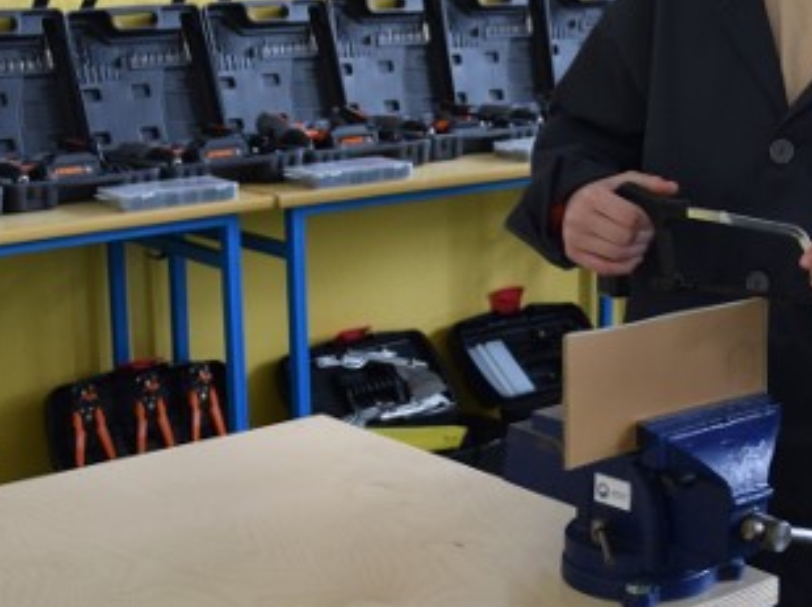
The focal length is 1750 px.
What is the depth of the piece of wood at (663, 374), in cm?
119.0
